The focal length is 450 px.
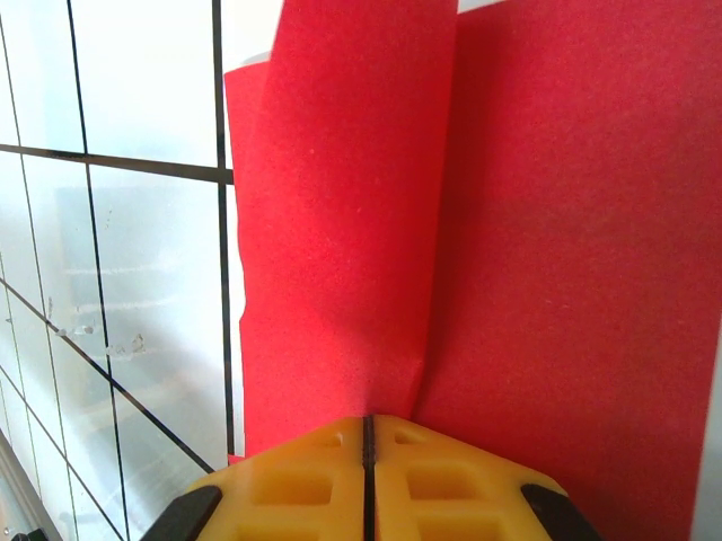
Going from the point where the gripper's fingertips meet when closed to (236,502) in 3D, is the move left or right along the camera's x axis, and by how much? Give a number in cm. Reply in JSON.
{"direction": "left", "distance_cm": 1.9}

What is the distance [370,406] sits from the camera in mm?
89

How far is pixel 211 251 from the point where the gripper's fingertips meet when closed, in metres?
0.07

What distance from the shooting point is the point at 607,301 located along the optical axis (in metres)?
0.06

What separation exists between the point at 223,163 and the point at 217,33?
0.03 meters

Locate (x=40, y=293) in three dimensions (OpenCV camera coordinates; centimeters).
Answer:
(-19.4, 1.1, 26.7)

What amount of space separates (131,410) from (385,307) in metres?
0.16

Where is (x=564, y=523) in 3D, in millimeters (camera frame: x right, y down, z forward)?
(25, 31, 54)

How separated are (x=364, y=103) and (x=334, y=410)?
0.06m

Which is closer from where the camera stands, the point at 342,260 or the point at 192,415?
the point at 342,260

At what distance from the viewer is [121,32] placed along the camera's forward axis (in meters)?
0.14

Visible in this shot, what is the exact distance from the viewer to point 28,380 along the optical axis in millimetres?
335

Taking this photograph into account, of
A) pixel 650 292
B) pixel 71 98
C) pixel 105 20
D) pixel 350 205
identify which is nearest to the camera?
pixel 650 292

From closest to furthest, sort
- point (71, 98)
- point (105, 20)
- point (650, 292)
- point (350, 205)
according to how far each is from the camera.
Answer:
point (650, 292)
point (350, 205)
point (105, 20)
point (71, 98)

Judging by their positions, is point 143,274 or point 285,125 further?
point 143,274

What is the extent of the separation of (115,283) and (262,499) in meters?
0.15

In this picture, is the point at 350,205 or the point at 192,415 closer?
the point at 350,205

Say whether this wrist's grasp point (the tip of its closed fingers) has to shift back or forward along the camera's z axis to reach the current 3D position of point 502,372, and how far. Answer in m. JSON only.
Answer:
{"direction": "back", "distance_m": 0.021}

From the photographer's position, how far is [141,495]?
0.671 ft

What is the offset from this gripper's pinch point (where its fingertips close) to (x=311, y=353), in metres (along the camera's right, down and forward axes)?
(-0.012, -0.018, 0.002)

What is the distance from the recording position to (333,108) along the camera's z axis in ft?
0.24

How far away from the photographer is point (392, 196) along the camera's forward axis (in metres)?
0.07

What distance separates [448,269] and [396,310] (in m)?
0.01

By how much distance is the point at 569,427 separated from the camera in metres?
0.07

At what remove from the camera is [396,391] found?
0.08m

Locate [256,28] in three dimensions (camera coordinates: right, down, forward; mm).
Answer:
(-23, -55, 98)

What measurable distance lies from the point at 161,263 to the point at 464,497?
0.397ft
